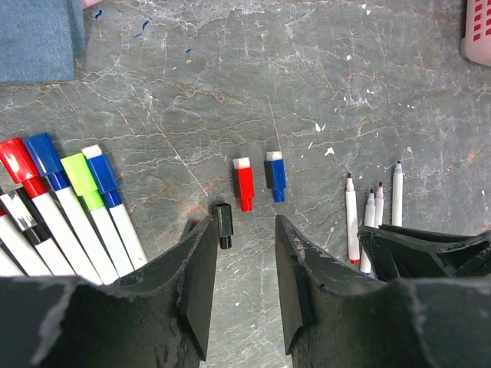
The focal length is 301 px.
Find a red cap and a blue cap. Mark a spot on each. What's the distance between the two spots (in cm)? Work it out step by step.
Red cap: pixel (242, 182), depth: about 22.3 cm
Blue cap: pixel (276, 176), depth: about 23.5 cm
Offset in the image plane: about 2.6 cm
Depth offset = 23.5 - 22.3 = 1.2 cm
Straight-line distance = sqrt(offset in the image plane^2 + depth offset^2) = sqrt(2.6^2 + 1.2^2) = 2.9 cm
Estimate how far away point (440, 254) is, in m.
0.182
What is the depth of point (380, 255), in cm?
24.0
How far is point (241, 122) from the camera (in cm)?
23.3
